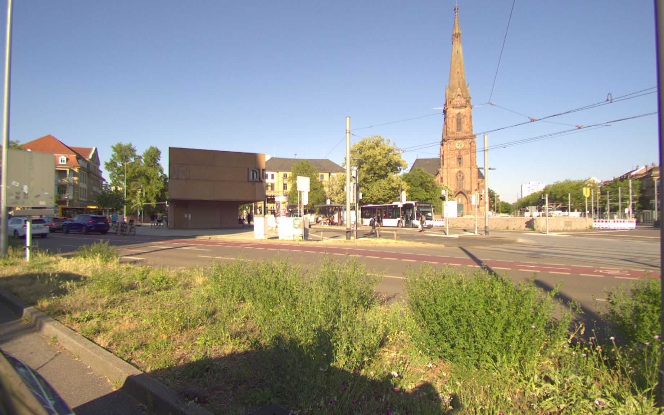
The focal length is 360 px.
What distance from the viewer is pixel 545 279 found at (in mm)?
8670

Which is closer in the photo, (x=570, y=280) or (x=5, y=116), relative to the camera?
(x=570, y=280)

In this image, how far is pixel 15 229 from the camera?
23.8 metres

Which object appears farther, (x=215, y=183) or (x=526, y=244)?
(x=215, y=183)

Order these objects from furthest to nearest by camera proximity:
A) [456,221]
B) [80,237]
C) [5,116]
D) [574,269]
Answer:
[456,221]
[80,237]
[5,116]
[574,269]

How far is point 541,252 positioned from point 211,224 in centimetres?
3105

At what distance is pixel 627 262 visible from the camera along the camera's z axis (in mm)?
11805

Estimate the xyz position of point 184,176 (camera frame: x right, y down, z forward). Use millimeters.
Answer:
(-13884, -2842, 33251)

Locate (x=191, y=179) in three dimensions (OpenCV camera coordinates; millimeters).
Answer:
(-13234, -2633, 33494)

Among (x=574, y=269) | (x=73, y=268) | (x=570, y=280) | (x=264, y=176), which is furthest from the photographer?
(x=264, y=176)

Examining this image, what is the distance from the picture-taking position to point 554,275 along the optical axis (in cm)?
909

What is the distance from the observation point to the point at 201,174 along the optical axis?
33888mm

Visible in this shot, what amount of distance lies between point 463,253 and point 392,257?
3.78 meters

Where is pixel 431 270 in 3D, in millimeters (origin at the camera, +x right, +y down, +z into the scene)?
(2762, 1691, 10080)

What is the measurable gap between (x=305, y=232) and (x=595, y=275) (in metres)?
13.7

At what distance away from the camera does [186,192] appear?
33283 mm

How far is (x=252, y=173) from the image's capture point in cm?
3609

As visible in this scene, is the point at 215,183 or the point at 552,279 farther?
the point at 215,183

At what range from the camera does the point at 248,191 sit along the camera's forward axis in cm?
3570

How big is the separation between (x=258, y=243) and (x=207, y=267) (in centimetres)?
867

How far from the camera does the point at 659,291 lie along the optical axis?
23.9ft

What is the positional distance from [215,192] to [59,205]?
23662mm

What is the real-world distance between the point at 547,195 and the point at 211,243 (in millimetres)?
29090
